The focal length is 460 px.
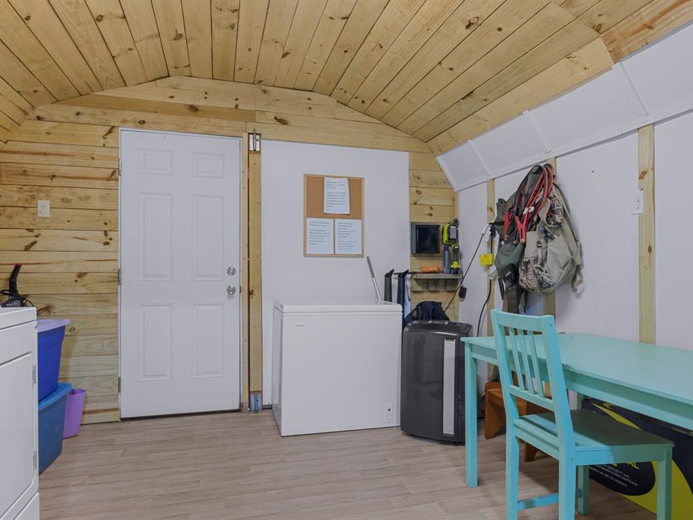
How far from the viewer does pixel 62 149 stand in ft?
10.1

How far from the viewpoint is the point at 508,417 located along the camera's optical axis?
6.32ft

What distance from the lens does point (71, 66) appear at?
2.68 meters

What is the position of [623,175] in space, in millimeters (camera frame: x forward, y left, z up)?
(2283, -1381, 420)

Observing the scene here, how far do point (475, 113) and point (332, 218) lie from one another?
1.28 meters

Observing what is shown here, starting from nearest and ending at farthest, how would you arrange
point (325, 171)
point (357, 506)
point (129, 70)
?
point (357, 506)
point (129, 70)
point (325, 171)

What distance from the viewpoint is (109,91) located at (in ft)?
10.4

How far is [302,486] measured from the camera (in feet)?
7.36

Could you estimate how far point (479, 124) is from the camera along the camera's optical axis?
10.1 ft

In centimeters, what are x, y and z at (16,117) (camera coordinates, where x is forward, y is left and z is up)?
(288, 209, 90)

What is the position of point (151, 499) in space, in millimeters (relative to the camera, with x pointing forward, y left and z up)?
(2123, 908, -1115)

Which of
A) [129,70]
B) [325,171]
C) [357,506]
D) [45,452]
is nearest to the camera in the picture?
[357,506]

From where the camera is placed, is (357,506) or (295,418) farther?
(295,418)

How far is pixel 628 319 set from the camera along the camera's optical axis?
2.26 m

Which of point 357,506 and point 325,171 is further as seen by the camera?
point 325,171

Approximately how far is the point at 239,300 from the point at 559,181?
230 cm

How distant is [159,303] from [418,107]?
7.59ft

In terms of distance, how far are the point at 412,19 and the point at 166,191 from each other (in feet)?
6.64

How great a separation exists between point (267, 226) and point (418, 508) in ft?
7.05

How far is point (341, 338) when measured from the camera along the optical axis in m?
2.97

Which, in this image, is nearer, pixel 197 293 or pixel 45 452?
pixel 45 452

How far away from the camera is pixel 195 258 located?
10.9 ft

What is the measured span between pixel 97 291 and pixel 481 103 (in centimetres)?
285
